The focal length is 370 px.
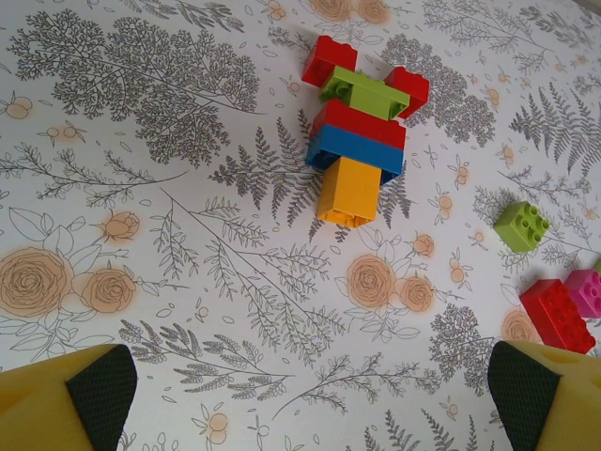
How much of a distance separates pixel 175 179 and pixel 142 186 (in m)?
0.021

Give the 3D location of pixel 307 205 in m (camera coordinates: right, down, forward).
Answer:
(0.003, -0.015, 0.269)

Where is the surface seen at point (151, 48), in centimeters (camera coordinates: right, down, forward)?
(-10.7, -12.5, 25.4)

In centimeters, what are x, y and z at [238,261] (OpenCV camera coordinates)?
(-4.4, 2.4, 24.6)

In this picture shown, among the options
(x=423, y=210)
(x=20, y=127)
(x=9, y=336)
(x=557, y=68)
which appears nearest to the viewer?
(x=9, y=336)

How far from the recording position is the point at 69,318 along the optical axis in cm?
20.9

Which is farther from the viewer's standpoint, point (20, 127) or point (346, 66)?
point (346, 66)

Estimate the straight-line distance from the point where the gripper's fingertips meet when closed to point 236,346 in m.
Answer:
0.155

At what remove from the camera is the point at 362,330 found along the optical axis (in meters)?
0.264

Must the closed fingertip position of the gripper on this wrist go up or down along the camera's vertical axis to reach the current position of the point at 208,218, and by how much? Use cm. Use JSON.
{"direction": "up", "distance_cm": 3.9}

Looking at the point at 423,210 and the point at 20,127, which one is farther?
the point at 423,210

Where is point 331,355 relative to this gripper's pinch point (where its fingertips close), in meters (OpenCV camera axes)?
(0.017, 0.055, 0.160)

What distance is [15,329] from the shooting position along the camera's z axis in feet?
0.657

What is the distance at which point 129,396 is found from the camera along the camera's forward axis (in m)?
0.093

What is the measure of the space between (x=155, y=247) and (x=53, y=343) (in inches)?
2.98

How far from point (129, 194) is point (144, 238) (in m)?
0.029

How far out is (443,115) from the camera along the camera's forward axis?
0.327 metres

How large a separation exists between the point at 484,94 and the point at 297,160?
0.685ft

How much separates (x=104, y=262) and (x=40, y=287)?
0.115ft

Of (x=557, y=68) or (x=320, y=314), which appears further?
(x=557, y=68)

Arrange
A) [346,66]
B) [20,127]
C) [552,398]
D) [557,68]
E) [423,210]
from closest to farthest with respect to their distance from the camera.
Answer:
1. [552,398]
2. [20,127]
3. [346,66]
4. [423,210]
5. [557,68]

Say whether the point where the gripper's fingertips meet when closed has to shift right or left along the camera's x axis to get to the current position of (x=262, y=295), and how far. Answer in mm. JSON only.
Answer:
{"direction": "left", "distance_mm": 30}

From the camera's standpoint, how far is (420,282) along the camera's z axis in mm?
287

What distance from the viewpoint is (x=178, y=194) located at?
242mm

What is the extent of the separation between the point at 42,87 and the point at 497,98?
14.83 inches

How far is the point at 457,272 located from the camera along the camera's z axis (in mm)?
300

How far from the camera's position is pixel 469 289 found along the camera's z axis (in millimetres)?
300
